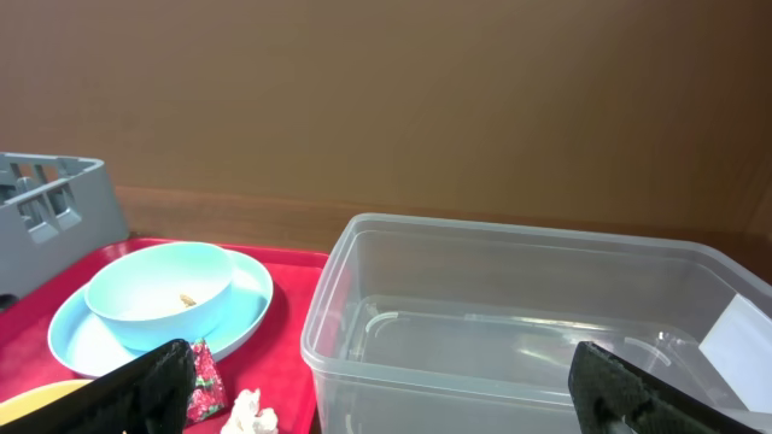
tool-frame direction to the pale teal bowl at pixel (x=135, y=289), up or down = down
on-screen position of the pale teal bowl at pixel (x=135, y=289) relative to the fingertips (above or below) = above
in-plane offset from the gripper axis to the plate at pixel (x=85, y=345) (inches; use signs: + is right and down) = -10.0, 6.5
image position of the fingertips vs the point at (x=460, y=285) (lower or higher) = lower
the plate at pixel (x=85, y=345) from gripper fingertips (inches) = 13.8
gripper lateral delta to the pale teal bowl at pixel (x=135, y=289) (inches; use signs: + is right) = -9.7
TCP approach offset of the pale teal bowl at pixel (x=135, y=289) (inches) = 9.7
